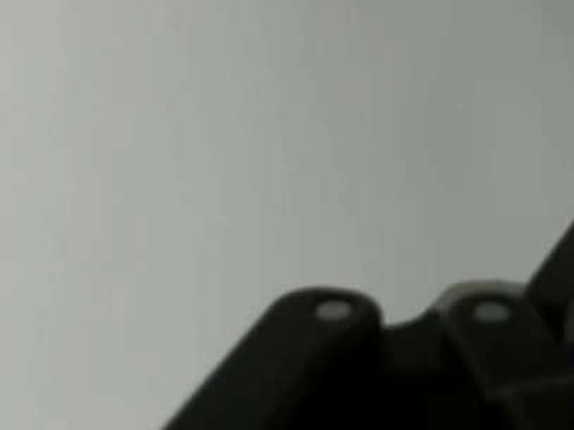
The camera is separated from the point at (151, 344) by 13.9 inches.
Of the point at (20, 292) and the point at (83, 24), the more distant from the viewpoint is the point at (20, 292).
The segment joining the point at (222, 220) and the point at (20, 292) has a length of 2.7 inches.
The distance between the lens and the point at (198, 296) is 13.4 inches.
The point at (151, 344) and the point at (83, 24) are 4.5 inches apart.
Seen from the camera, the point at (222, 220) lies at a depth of 12.7 inches.
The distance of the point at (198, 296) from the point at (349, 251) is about 2.0 inches.
